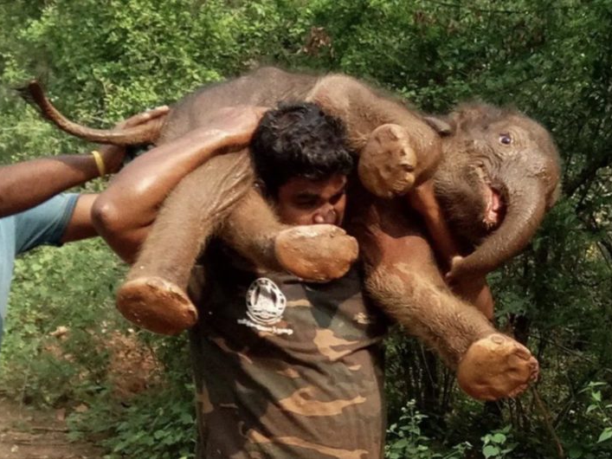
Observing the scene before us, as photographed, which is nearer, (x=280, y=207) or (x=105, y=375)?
(x=280, y=207)

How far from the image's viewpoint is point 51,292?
8.28 meters

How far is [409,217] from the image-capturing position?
3212mm

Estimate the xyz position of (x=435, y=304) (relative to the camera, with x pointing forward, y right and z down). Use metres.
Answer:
(3.05, 0.33, 0.19)

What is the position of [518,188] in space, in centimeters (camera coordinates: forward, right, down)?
(305, 54, -11)

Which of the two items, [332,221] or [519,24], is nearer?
[332,221]

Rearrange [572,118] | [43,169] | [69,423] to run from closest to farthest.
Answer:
[43,169] → [572,118] → [69,423]

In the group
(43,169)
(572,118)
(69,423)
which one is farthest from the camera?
(69,423)

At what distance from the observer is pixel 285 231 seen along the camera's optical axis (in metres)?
2.72

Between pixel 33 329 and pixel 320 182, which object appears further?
pixel 33 329

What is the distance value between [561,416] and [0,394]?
4.08 meters

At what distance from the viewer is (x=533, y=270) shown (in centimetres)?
618

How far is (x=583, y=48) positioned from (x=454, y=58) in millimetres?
796

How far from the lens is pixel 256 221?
2.89 m

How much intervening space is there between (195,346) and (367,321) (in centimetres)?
47

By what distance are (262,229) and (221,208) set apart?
0.12 metres

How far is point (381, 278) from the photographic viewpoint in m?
3.14

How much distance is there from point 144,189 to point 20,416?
574cm

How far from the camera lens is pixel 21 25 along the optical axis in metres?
12.6

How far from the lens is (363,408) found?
3.09 metres

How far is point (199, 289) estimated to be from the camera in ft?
10.3

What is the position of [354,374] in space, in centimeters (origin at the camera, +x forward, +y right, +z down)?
(311, 13, 38)

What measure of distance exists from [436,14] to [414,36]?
0.18 metres
